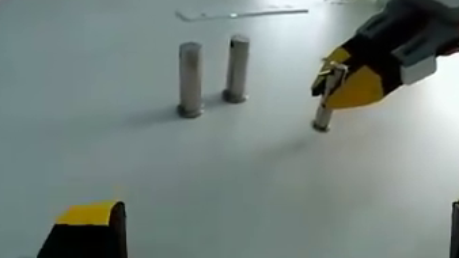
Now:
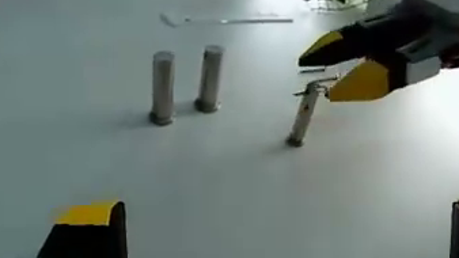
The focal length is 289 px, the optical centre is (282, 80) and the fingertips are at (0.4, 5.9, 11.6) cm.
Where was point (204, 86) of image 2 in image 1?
[231, 76]
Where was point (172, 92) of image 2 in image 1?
[200, 84]
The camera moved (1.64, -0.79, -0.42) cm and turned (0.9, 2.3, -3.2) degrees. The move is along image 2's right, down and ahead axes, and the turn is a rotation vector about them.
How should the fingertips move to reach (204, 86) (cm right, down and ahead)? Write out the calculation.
Same point in image 1: (231, 76)
Lens distortion: too large to triangulate
Depth: about 27.5 cm
Right of the camera: about -7.6 cm
Down from the camera: about 0.5 cm
From the fingertips = (right, down, depth) - fingertips = (-7.6, 0.5, 27.5) - (0.4, 5.9, 11.6) = (-8.0, -5.4, 15.9) cm
Between the fingers? no
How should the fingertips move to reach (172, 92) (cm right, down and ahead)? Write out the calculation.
Same point in image 1: (200, 84)
Lens distortion: too large to triangulate
Depth: about 24.6 cm
Right of the camera: about -9.9 cm
Down from the camera: about 1.1 cm
From the fingertips = (right, down, depth) - fingertips = (-9.9, 1.1, 24.6) - (0.4, 5.9, 11.6) = (-10.3, -4.8, 13.0) cm
Between the fingers? no
